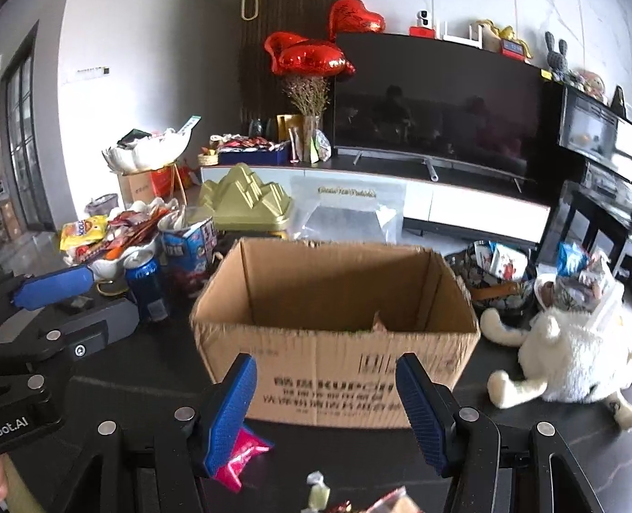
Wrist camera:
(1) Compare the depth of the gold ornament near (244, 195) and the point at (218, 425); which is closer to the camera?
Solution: The point at (218, 425), it seems.
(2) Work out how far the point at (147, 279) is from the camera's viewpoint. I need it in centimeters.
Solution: The point at (147, 279) sits about 37.0 centimeters away.
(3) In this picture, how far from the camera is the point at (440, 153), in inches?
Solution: That's 56.3 inches.
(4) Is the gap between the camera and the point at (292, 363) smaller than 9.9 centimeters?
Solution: No
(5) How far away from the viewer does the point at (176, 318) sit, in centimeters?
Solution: It's about 42.1 centimeters away.
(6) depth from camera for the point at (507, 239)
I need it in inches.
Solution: Roughly 49.3 inches from the viewpoint.
